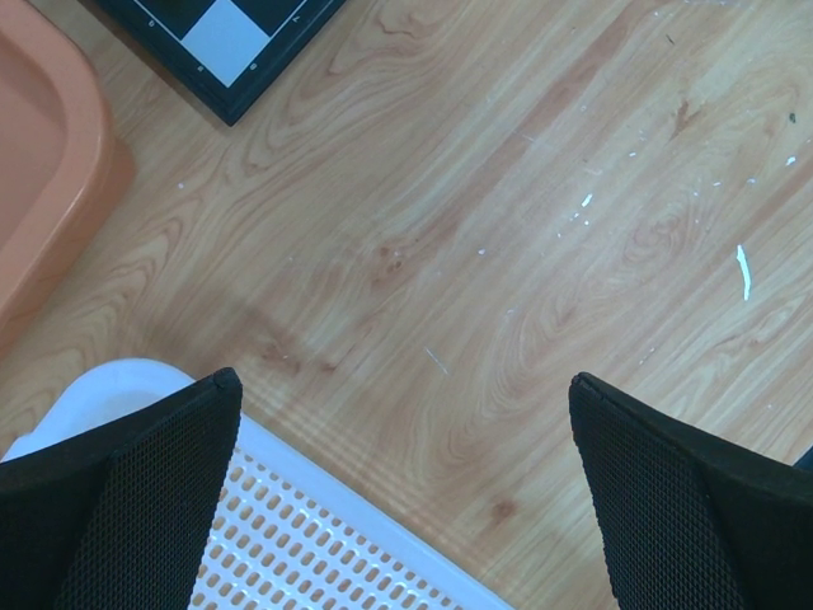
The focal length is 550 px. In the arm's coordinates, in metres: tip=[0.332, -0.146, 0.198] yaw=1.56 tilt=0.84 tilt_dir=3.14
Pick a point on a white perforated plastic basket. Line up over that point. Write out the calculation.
White perforated plastic basket: at (308, 549)
Where the gripper would land: (410, 331)
Error right in the picture ≈ -0.062 m
Error up in the picture ≈ -0.136 m
Picture right, in the arm's axes = (cos(yaw), sin(yaw)) = (cos(1.56), sin(1.56)) = (0.011, 1.000)
Picture up, in the arm's axes = (-sin(yaw), cos(yaw)) = (-1.000, 0.011)
Move = error right × picture right + error up × picture up = -0.062 × (0.011, 1.000) + (-0.136) × (-1.000, 0.011) = (0.135, -0.063) m
New position = tip + move = (0.332, -0.146) + (0.135, -0.063) = (0.467, -0.209) m
Length of the move = √(0.135² + (-0.063)²) = 0.149 m
Lined up to begin with (within 0.02 m)? 0.149 ≥ 0.02, so no
